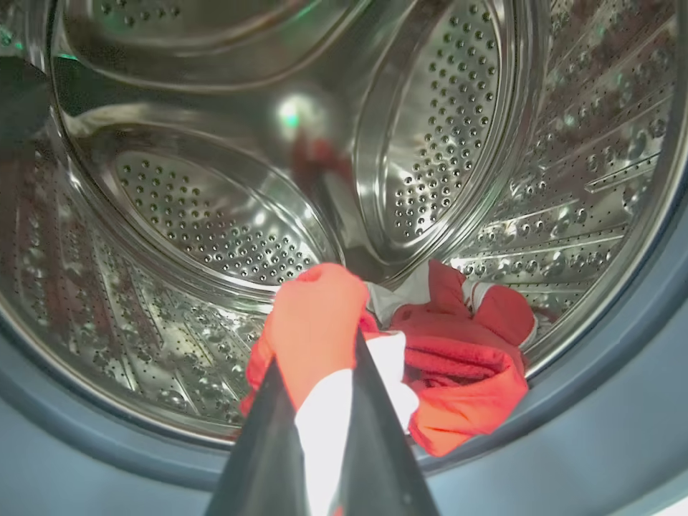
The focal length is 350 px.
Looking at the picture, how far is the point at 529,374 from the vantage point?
208 millimetres

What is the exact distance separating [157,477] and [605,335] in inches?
9.90

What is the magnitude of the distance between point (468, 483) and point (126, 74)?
1.438 ft

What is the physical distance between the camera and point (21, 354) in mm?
155

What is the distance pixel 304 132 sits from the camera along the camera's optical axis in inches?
15.37

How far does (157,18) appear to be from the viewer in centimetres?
30.4

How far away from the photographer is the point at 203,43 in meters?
0.326

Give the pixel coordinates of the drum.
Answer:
(185, 215)

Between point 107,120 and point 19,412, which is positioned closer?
point 19,412

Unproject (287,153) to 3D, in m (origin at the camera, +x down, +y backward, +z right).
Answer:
(-0.117, -0.396, -0.064)

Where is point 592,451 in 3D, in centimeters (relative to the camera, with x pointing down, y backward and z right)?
(9.4, -16.7, 12.1)

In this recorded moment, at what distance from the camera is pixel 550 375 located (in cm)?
19.9

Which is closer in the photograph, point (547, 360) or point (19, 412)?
point (19, 412)

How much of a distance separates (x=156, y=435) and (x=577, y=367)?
244mm

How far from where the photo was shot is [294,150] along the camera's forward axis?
396 mm

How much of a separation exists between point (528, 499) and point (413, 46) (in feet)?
1.246

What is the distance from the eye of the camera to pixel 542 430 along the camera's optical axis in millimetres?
188

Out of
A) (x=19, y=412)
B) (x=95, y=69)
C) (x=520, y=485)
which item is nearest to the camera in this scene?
(x=19, y=412)
